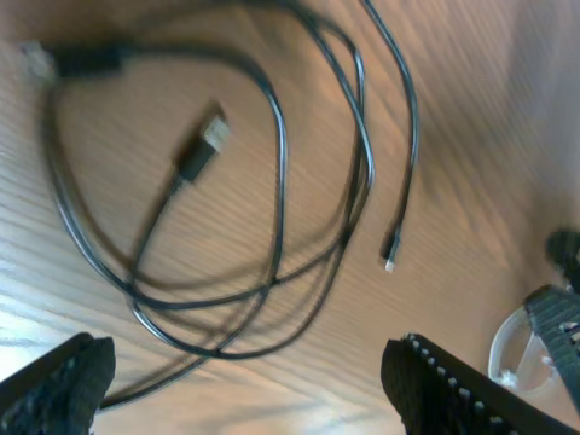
Question: I'm teleoperating. How do I nudge the gripper in its own frame to get to the USB plug at pixel (206, 137) in cm?
Answer: left by 2.1, up by 2.2 and forward by 12.3

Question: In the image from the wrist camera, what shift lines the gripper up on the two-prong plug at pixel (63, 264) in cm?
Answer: no two-prong plug visible

